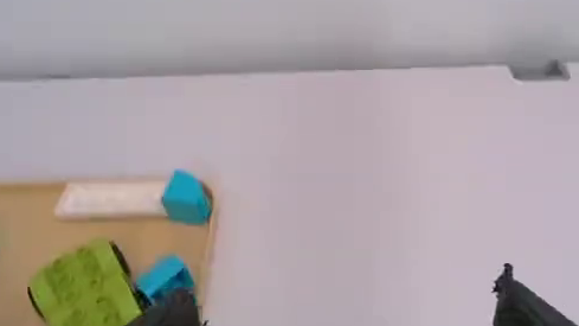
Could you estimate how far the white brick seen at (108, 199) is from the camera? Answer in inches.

15 in

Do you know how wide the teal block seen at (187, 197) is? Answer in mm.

42 mm

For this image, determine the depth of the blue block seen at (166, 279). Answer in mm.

321 mm

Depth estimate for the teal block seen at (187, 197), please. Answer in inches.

15 in

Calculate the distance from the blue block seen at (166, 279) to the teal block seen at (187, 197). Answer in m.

0.07 m

